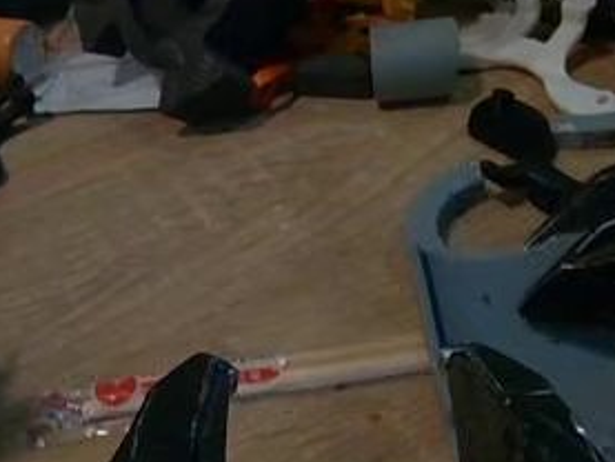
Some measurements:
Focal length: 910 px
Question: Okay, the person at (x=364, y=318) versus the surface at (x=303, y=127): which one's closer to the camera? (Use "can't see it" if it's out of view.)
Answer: can't see it

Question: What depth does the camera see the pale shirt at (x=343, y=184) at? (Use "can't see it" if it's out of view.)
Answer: can't see it

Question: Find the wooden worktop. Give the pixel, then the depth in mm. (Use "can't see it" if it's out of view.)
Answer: (x=174, y=256), 283 mm

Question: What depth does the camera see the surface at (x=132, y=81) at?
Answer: around 376 mm

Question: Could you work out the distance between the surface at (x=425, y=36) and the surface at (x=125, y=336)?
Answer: around 154 mm

